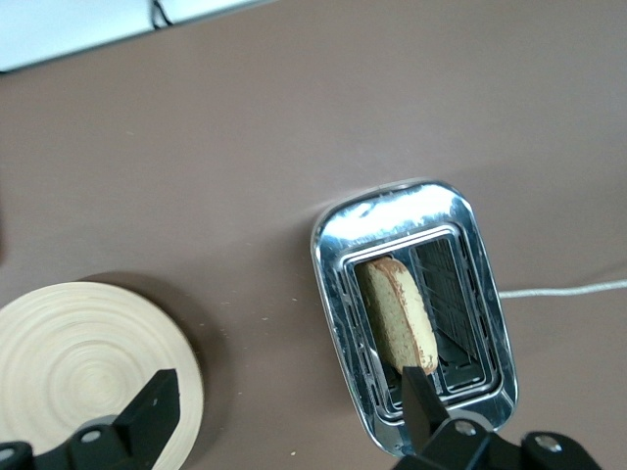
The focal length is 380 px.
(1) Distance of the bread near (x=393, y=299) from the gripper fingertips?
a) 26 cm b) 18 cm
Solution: b
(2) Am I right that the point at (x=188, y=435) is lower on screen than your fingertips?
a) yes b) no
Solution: a
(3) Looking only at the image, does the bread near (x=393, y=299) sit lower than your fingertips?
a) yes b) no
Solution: b
